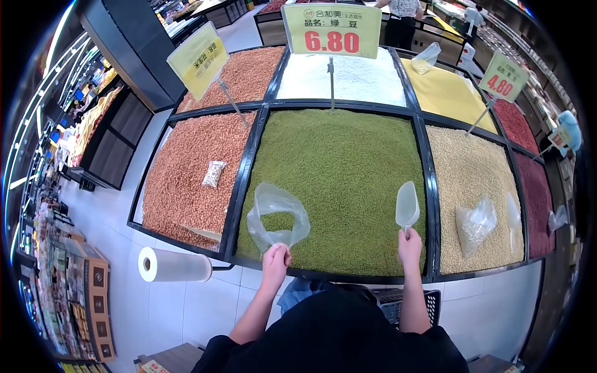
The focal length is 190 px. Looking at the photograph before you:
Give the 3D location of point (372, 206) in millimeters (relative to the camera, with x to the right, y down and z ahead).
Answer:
(266, 47, 645)

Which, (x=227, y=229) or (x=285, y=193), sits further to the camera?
(x=227, y=229)

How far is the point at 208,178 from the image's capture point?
786 mm

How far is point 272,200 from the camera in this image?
1.936 ft

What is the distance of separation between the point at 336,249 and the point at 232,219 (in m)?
0.410

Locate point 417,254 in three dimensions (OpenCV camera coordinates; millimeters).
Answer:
(342, 172, 448)

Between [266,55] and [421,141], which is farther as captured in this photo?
[266,55]

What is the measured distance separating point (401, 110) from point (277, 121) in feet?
2.080

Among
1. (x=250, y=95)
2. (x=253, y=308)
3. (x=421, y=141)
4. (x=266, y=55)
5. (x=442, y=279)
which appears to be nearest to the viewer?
(x=253, y=308)

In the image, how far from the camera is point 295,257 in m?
0.658

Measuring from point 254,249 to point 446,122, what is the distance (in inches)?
43.78

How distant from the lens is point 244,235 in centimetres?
71.1

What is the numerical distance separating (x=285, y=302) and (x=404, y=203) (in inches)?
21.73

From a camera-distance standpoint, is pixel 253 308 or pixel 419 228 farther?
pixel 419 228

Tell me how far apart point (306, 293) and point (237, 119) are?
88.8 centimetres

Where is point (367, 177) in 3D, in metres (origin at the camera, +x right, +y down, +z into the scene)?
(0.252, -0.058, 0.657)

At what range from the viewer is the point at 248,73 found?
1032mm

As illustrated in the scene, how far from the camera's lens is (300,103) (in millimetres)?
893

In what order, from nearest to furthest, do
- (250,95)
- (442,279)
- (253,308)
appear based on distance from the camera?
(253,308), (442,279), (250,95)

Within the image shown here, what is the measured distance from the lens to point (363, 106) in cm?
83.0

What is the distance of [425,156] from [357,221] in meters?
0.435

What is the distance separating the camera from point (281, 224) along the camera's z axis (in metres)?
0.655

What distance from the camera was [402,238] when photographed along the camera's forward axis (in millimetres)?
511
